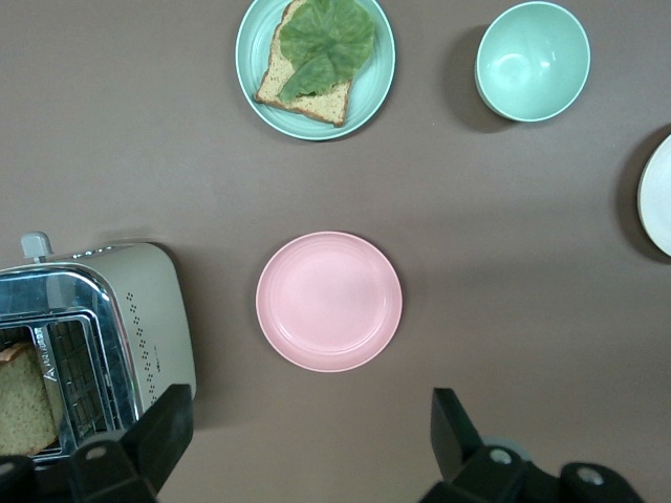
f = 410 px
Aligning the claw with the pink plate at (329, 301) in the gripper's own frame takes 0.3 centimeters left and 3.7 centimeters down.
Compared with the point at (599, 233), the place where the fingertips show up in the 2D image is lower.
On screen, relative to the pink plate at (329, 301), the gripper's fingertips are lower.
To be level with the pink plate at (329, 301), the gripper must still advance 40.4 centimeters.
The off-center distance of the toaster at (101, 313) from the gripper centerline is 22.2 centimeters left.
